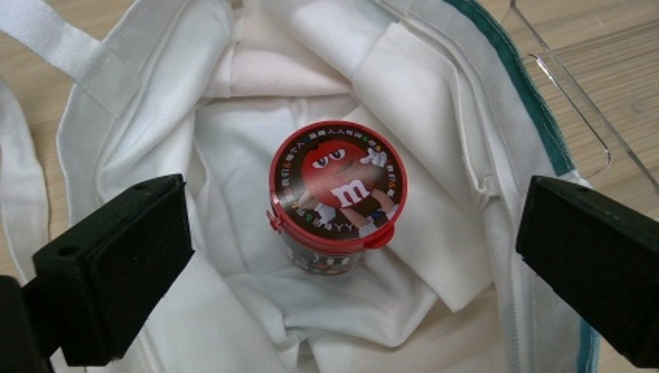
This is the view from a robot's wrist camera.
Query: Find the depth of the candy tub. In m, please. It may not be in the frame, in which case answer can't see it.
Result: 0.150 meters
